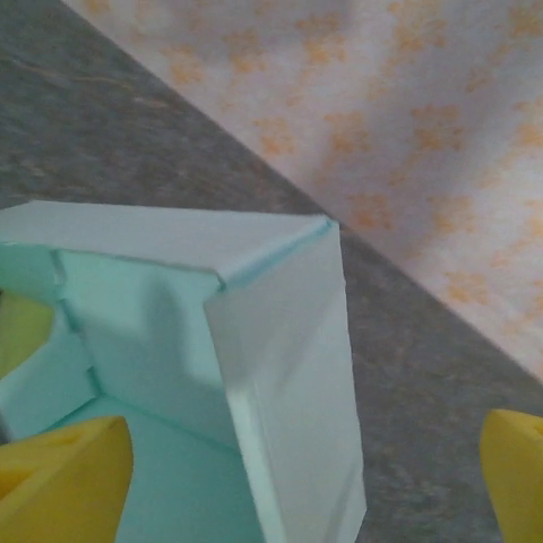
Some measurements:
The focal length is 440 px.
To have my jaws aim straight at the box @ x=276, y=362, which way in my camera view: up or down? Reply in plain English.
Direction: up.
By how much should the gripper move forward to bring its tips level with the box @ x=276, y=362? Reply in plain English.
That'd be 7 millimetres.
Need the left-right offset of the box @ x=276, y=362 wrt the fingertips. Reply in plain English.
Estimate: 6 millimetres left.
